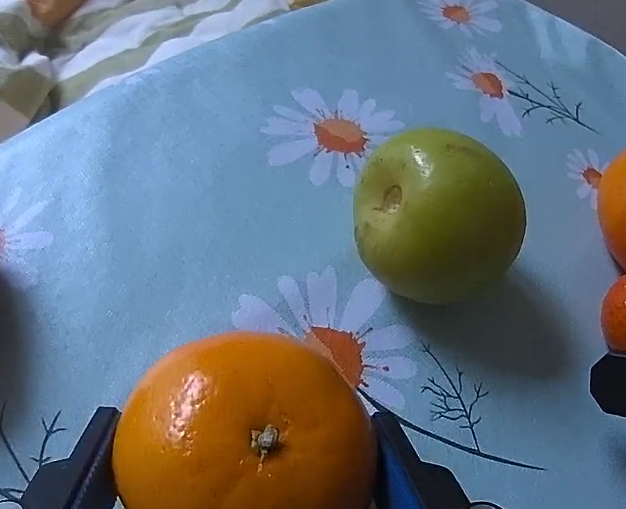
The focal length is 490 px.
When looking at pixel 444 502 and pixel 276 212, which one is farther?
pixel 276 212

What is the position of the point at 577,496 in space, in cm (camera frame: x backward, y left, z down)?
(-13.0, -8.9, 7.5)

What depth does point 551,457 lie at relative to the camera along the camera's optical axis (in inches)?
5.38

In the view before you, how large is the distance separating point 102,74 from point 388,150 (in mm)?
471

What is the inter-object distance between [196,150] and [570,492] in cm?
18.5

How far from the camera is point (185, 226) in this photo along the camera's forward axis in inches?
6.68

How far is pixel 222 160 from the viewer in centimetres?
18.9

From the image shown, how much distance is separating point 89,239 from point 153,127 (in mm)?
60

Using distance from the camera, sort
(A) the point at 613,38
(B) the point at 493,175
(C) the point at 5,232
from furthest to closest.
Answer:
1. (A) the point at 613,38
2. (C) the point at 5,232
3. (B) the point at 493,175

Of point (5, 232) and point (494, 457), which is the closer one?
point (494, 457)

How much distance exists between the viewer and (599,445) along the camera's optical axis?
0.459ft

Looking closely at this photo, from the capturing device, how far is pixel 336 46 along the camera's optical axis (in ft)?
0.797

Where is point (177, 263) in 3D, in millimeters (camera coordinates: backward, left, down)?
(-161, 45, 3)

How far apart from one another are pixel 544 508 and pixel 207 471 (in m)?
0.111

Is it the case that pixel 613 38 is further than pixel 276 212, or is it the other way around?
pixel 613 38

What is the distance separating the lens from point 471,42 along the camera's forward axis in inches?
10.41

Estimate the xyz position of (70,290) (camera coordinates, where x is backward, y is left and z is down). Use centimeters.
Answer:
(-15.0, 8.0, 1.1)

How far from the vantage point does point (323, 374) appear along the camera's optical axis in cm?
9.9

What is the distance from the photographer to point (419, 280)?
0.140m

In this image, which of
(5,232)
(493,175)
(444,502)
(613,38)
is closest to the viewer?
(444,502)

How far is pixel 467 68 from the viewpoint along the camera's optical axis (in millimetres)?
247

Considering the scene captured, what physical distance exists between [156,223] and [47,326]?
5.3 cm

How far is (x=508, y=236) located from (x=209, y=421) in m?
0.100
